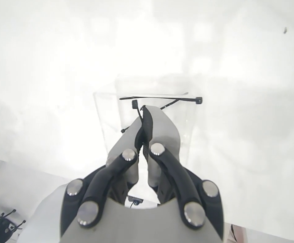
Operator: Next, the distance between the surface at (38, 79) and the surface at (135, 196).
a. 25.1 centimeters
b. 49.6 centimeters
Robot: a. 25.1 centimeters
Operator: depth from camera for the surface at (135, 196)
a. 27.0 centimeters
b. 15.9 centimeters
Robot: a. 27.0 centimeters
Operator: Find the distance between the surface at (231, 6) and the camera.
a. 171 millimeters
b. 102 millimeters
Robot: b. 102 millimeters
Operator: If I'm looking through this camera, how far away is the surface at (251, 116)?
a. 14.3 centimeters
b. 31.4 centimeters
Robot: a. 14.3 centimeters
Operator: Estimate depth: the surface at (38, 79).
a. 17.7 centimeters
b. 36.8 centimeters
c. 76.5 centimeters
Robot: a. 17.7 centimeters
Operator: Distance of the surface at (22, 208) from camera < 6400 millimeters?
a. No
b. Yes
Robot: b. Yes
